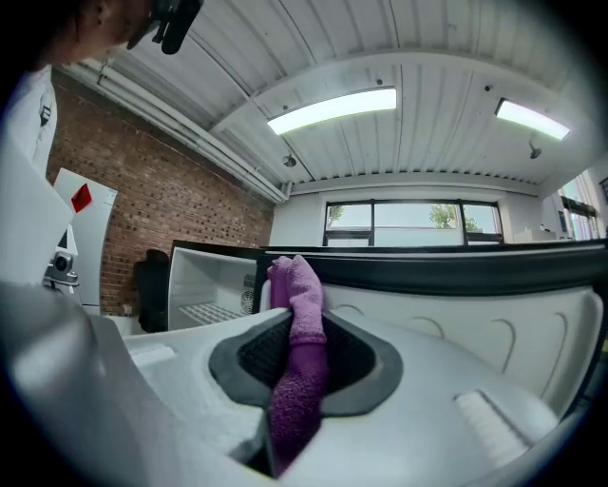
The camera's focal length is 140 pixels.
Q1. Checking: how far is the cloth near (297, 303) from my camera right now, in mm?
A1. around 104 mm

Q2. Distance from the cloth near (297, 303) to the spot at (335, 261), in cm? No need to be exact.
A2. around 5 cm

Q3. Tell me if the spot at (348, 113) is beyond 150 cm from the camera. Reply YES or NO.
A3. NO

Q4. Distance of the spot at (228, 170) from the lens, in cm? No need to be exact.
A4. around 179 cm

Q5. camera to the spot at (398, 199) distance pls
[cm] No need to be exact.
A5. around 223 cm

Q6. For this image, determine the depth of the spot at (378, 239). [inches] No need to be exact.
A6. around 89 in

